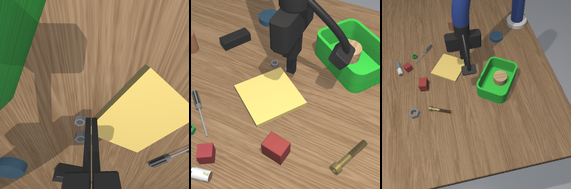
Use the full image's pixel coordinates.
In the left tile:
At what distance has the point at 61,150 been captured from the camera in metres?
0.173

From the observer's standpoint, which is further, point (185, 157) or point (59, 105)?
point (185, 157)

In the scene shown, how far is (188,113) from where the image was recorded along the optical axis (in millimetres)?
124

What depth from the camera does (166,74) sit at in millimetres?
103

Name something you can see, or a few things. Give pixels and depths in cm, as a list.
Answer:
- nut (80, 122): 13.3 cm
- block (63, 169): 19.3 cm
- screwdriver (164, 159): 19.7 cm
- cap (12, 167): 17.2 cm
- tile (142, 112): 11.8 cm

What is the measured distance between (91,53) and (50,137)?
13.7 centimetres

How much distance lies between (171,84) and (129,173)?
0.828 feet

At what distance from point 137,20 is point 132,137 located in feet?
0.471

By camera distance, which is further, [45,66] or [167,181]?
[167,181]

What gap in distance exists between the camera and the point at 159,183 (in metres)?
0.305

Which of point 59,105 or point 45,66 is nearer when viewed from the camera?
point 45,66

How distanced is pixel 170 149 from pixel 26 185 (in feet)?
1.179

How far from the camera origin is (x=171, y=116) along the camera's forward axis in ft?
0.411

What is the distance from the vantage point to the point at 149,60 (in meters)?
0.094

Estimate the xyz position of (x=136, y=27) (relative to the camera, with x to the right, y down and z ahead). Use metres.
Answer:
(0.034, -0.054, 0.079)

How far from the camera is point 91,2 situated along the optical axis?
0.070 metres

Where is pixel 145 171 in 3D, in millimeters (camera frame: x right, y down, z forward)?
(129, 193, 247)

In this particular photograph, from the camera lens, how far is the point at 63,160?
196mm
